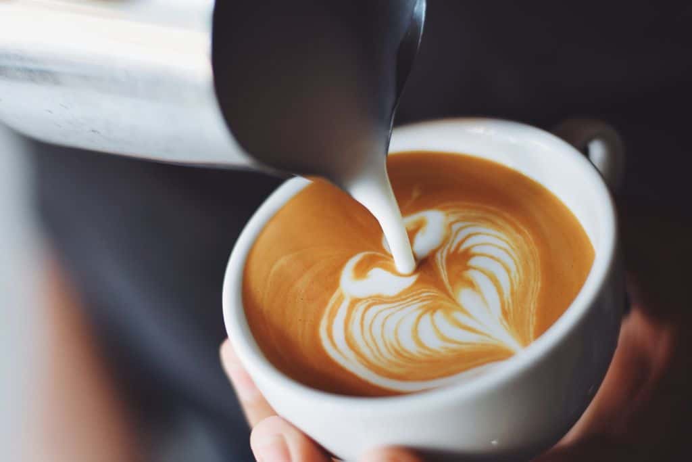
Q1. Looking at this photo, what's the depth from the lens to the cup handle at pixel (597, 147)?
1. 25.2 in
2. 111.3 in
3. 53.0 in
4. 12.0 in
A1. 4

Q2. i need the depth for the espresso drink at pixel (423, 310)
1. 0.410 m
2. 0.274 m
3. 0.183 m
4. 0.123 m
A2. 2

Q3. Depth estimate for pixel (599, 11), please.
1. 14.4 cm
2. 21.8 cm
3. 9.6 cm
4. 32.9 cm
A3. 4

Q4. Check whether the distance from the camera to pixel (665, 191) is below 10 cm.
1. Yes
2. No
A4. 2

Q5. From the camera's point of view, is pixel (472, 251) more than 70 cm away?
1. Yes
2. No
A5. 2

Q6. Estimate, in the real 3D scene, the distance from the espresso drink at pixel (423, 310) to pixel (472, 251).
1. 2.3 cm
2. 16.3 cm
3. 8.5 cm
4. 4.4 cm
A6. 1

